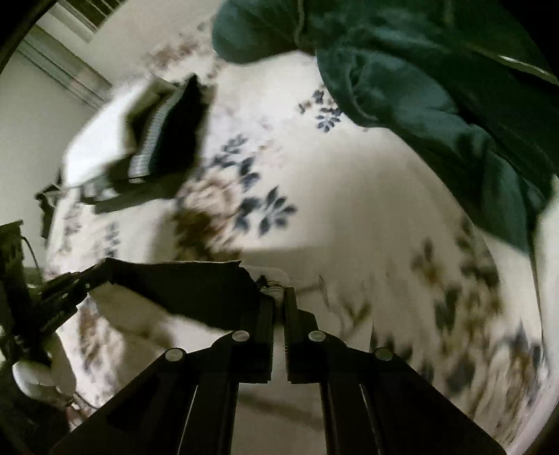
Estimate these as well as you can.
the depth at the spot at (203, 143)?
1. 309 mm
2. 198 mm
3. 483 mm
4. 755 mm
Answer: 1
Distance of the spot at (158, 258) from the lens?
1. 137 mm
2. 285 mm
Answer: 2
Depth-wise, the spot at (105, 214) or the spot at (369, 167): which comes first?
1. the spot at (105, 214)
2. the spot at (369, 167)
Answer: 2
